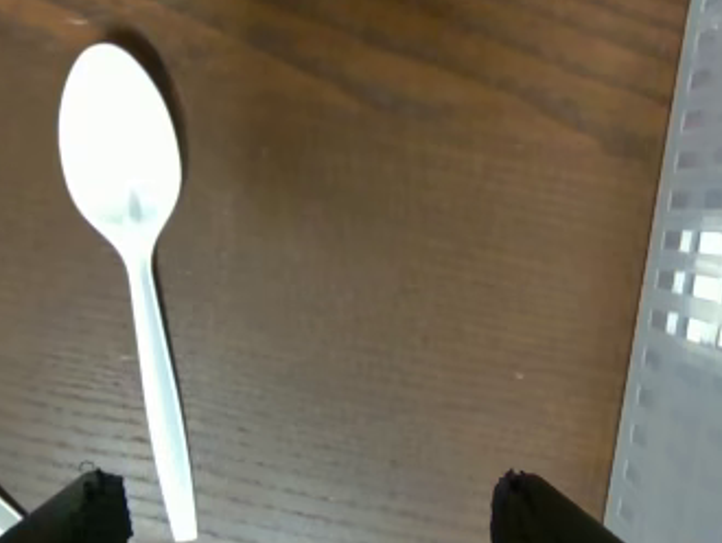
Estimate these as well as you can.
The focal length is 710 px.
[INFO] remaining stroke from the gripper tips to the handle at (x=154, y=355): 13.3 centimetres
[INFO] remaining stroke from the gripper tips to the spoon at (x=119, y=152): 15.2 centimetres
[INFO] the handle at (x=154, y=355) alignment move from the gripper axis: left by 5.1 centimetres, down by 6.5 centimetres
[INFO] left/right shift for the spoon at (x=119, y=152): left by 6.0 centimetres
